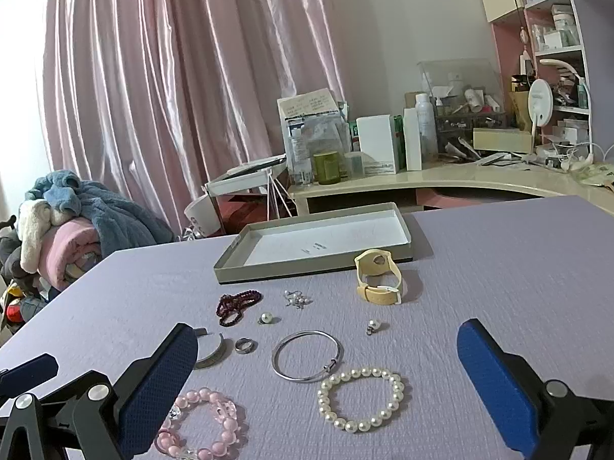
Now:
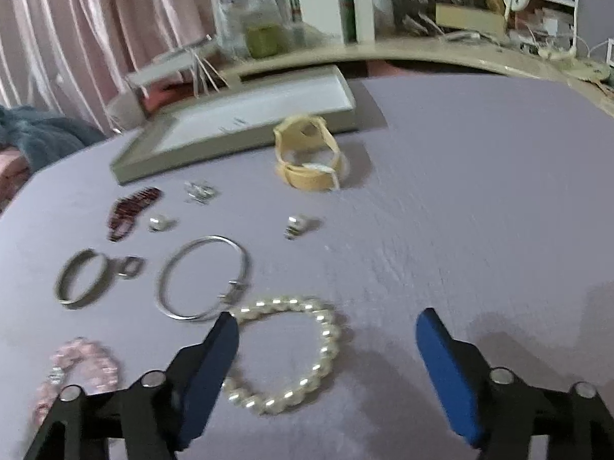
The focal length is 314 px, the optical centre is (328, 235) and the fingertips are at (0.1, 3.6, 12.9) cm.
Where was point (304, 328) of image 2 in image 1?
[382, 386]
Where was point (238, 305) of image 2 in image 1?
[337, 373]
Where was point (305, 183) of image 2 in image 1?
[377, 298]
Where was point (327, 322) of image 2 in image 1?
[396, 381]
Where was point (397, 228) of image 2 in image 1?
[440, 328]
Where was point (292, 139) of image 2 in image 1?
[367, 267]
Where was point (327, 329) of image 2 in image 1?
[396, 385]
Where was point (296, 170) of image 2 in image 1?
[372, 290]
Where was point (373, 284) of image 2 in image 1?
[424, 361]
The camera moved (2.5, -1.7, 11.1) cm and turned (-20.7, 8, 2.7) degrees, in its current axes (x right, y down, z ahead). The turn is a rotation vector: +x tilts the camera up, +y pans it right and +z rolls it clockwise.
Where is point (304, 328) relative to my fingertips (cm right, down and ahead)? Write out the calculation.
In image 1: (382, 386)
Lens distortion: too large to triangulate
Depth by eye ≈ 15.9 cm
Right of the camera ≈ -1.2 cm
Down from the camera ≈ 4.9 cm
Offset = (right, down, depth) - fingertips = (-1.2, 4.9, 15.9) - (0.1, 3.6, 12.9) = (-1.3, 1.3, 3.0) cm
Is that point where the fingertips would close? no
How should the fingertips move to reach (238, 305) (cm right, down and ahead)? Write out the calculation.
In image 1: (337, 373)
Lens distortion: too large to triangulate
Depth by eye ≈ 17.6 cm
Right of the camera ≈ -5.2 cm
Down from the camera ≈ 4.1 cm
Offset = (right, down, depth) - fingertips = (-5.2, 4.1, 17.6) - (0.1, 3.6, 12.9) = (-5.3, 0.5, 4.7) cm
Is that point where the fingertips would close? no
